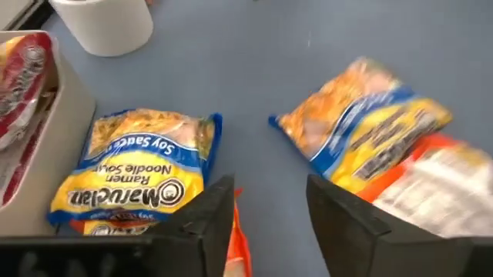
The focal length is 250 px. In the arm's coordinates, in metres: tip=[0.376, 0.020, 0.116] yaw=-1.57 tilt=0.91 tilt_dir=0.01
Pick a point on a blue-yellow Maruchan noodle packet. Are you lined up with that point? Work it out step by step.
Blue-yellow Maruchan noodle packet: pixel (139, 175)
Going straight down, the gripper lands at: (262, 240)
Error right in the picture: about -0.102 m
Error up in the picture: about 0.043 m
Picture right, in the arm's axes = (cos(yaw), sin(yaw)) = (cos(-1.57), sin(-1.57)) = (0.001, -1.000)
Picture up, in the arm's axes = (-sin(yaw), cos(yaw)) = (1.000, 0.001)
Move = error right * picture right + error up * picture up = -0.102 * (0.001, -1.000) + 0.043 * (1.000, 0.001) = (0.043, 0.102) m
Target = tip + move = (0.376, 0.020) + (0.043, 0.102) = (0.419, 0.122) m
Distance to move = sqrt(0.043^2 + 0.102^2) = 0.111 m
Lined up (within 0.02 m)? 0.111 >= 0.02, so no
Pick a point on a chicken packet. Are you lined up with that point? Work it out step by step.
Chicken packet: pixel (434, 191)
Going straight down, the gripper lands at: (262, 240)
Error right in the picture: about 0.130 m
Error up in the picture: about 0.025 m
Picture right, in the arm's axes = (cos(yaw), sin(yaw)) = (cos(-1.57), sin(-1.57)) = (0.001, -1.000)
Picture up, in the arm's axes = (-sin(yaw), cos(yaw)) = (1.000, 0.001)
Move = error right * picture right + error up * picture up = 0.130 * (0.001, -1.000) + 0.025 * (1.000, 0.001) = (0.025, -0.130) m
Target = tip + move = (0.376, 0.020) + (0.025, -0.130) = (0.401, -0.110) m
Distance to move = sqrt(0.025^2 + (-0.130)^2) = 0.132 m
Lined up (within 0.02 m)? 0.132 >= 0.02, so no
